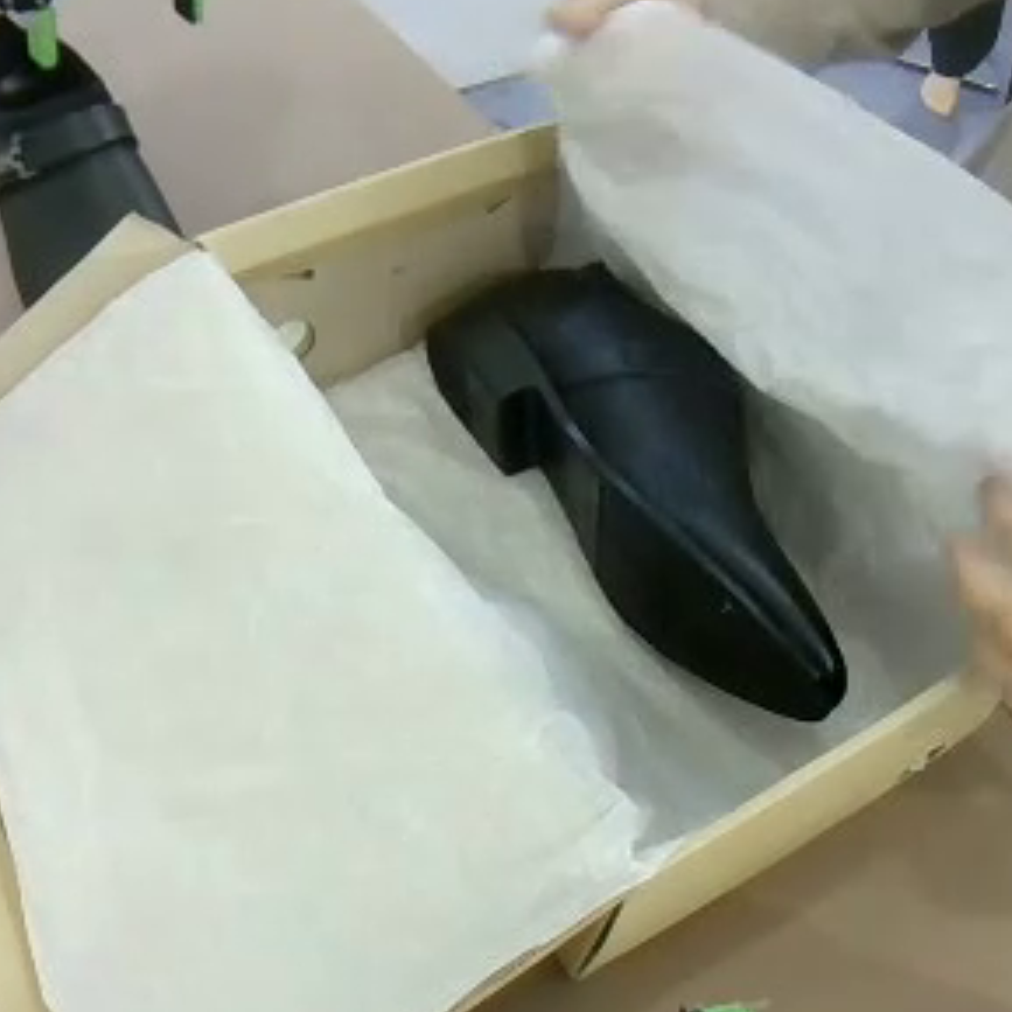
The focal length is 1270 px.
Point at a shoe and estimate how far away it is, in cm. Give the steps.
Position in the image: (572, 379)
Edges: (588, 555), (745, 426)
Apparent size = sqrt((745 - 588)^2 + (555 - 426)^2) = 203 px
Physical size: about 8.7 cm
Depth = focal length * physical size / apparent size = 1270 * 8.7 / 203 = 54.4 cm
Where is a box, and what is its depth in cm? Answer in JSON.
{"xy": [362, 264], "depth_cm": 58.3}
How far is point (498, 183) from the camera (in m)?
0.583
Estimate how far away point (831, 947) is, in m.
0.482
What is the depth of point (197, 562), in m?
0.485
